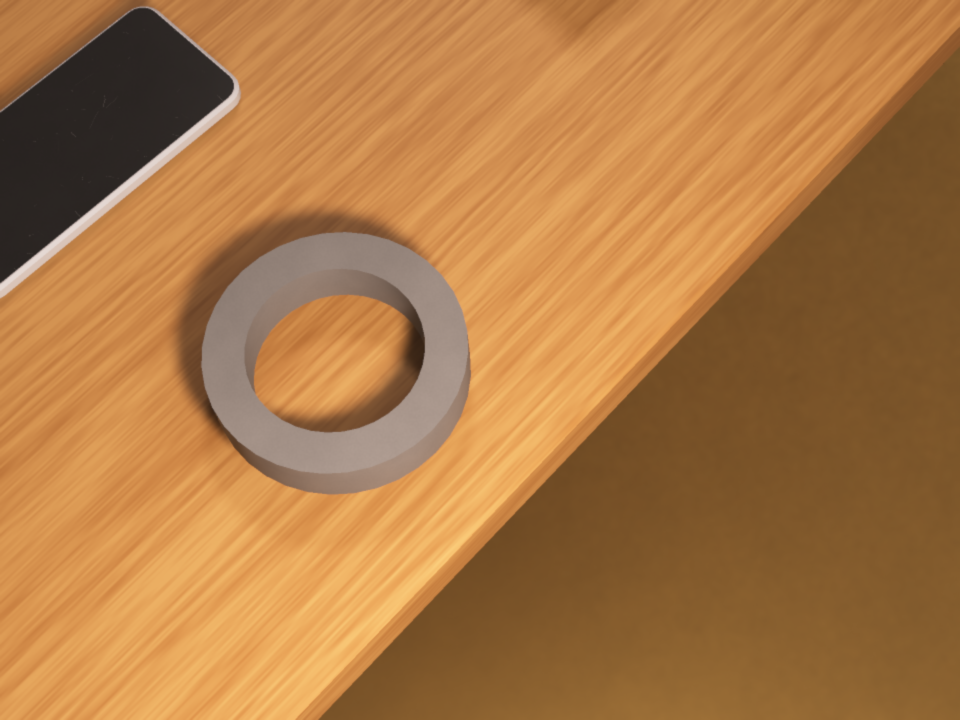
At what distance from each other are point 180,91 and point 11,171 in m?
0.085

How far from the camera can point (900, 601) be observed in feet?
5.086

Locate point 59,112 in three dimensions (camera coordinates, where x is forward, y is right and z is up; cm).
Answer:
(75.1, -19.6, 11.5)

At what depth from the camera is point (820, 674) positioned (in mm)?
1523

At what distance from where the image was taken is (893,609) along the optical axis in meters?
1.547

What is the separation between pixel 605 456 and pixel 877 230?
1.287 feet

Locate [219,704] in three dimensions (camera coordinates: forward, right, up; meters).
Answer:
(0.637, -0.103, -0.136)

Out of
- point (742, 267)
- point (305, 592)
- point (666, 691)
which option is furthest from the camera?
point (666, 691)

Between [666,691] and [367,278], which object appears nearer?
[367,278]

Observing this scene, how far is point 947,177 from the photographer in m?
1.749

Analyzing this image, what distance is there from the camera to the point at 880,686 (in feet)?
4.974

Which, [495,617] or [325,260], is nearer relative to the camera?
[325,260]

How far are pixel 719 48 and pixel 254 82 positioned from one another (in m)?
0.220

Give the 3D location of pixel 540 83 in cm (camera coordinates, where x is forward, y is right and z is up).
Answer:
(75.6, 2.8, 13.0)

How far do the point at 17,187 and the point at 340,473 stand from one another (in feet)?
0.704

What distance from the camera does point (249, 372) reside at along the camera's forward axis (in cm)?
68.6

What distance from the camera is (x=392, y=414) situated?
66.1 cm

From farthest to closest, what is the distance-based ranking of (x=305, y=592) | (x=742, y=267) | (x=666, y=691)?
1. (x=666, y=691)
2. (x=742, y=267)
3. (x=305, y=592)

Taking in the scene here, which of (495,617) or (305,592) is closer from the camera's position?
(305,592)

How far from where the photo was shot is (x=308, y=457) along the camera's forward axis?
0.654 metres

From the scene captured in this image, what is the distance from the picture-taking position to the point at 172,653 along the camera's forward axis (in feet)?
2.121

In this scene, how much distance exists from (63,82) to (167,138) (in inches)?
2.41

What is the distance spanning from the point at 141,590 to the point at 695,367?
107.2cm
